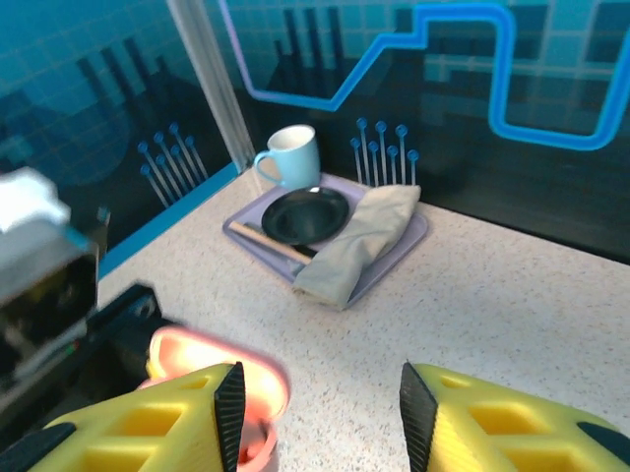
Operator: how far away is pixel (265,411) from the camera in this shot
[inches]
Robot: Approximately 5.4 in.
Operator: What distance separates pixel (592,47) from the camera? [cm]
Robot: Approximately 37.7 cm.
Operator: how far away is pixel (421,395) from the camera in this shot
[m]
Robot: Approximately 0.076 m.
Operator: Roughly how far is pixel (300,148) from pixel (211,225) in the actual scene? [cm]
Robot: Approximately 22.4 cm.
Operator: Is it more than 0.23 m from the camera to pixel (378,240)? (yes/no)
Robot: Yes.
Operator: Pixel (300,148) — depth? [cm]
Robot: Approximately 65.1 cm.
